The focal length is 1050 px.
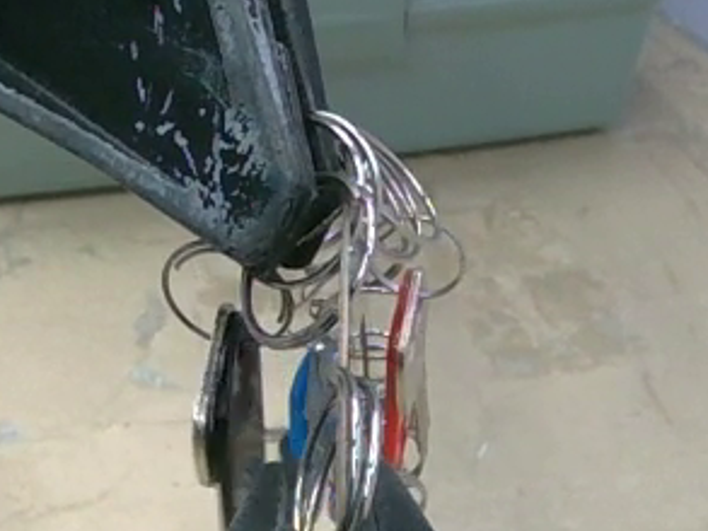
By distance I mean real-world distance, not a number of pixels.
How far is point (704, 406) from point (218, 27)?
41.7 cm

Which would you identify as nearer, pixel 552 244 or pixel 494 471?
pixel 494 471

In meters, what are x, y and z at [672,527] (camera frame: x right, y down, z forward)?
(0.132, 0.109, 0.436)

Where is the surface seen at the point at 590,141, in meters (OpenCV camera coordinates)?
(0.150, -0.079, 0.668)

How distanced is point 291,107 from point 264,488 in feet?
0.151

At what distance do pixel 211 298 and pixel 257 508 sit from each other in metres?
0.434

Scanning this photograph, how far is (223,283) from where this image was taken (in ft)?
1.812

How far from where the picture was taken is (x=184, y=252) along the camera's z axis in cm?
55.4

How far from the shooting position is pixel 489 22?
22.89 inches

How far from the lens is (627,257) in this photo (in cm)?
57.6

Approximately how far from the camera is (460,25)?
0.578m

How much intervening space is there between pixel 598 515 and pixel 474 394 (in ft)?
0.272

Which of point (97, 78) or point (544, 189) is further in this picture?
point (544, 189)

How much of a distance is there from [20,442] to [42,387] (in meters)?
0.035

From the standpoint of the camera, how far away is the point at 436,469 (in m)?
0.459

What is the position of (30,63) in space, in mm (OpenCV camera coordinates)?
(-44, -27, 141)

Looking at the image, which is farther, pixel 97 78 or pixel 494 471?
pixel 494 471

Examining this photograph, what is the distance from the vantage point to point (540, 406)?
0.489 metres

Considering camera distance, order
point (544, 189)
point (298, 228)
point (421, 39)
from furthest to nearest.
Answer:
point (544, 189) > point (421, 39) > point (298, 228)

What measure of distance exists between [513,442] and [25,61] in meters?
0.365

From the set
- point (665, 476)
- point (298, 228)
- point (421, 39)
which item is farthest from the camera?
point (421, 39)

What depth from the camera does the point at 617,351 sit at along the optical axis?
0.518 meters

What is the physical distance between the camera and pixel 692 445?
0.471m
